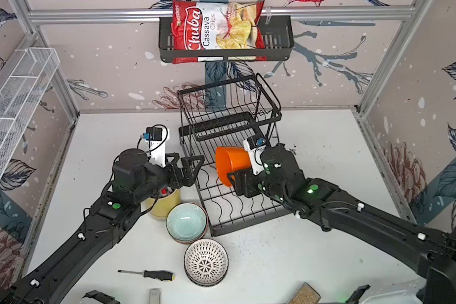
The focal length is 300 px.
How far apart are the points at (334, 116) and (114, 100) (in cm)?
89.0
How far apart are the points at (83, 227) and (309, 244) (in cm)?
64.2
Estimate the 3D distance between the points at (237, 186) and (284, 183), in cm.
14.9
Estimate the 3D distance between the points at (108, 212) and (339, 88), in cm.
101.2
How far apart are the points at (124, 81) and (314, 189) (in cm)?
84.2
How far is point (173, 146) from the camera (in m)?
1.120
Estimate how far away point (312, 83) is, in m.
1.190
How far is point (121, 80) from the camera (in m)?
1.171
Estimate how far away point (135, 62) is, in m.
1.116
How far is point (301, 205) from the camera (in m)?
0.588
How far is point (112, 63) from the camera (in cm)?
111.7
